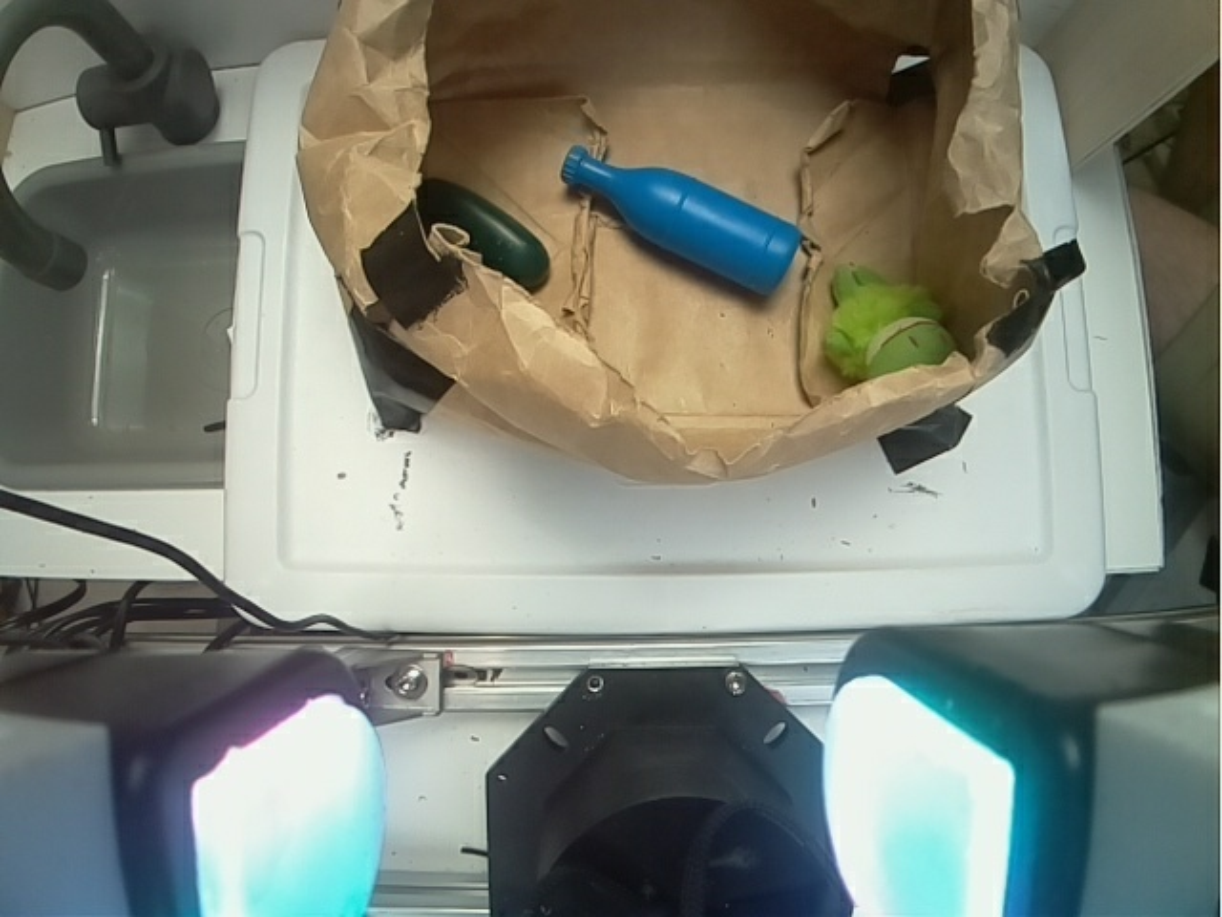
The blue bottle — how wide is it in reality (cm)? 3.1 cm
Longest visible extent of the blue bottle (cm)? 11.1 cm
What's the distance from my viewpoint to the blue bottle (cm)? 27.6 cm
